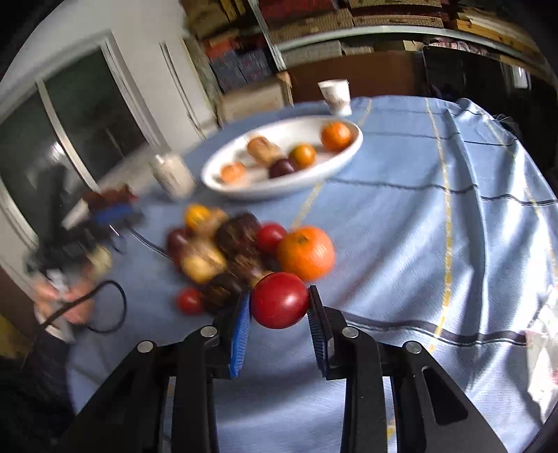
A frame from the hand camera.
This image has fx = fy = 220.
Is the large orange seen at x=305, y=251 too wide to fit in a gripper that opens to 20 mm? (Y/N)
Y
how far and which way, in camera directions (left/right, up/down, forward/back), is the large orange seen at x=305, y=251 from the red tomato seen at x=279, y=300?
right 19 mm, up 23 mm, forward 47 mm
